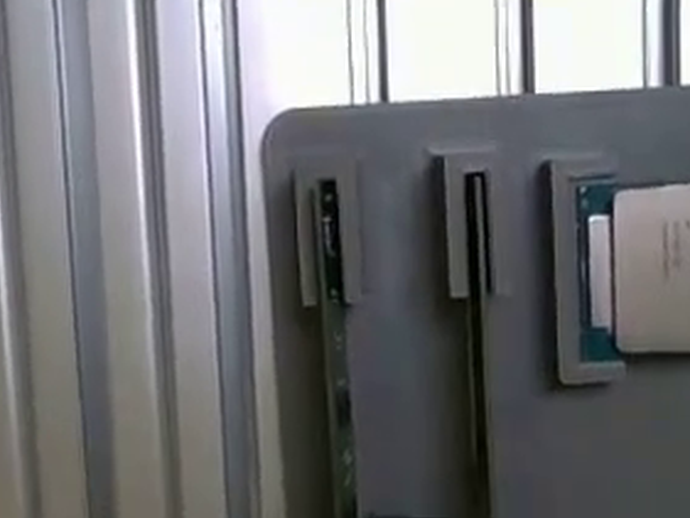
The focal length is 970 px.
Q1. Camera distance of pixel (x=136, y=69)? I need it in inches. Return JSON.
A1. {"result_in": 10.4}

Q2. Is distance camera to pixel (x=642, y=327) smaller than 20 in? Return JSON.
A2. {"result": true}

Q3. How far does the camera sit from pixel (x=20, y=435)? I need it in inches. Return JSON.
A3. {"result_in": 10.5}

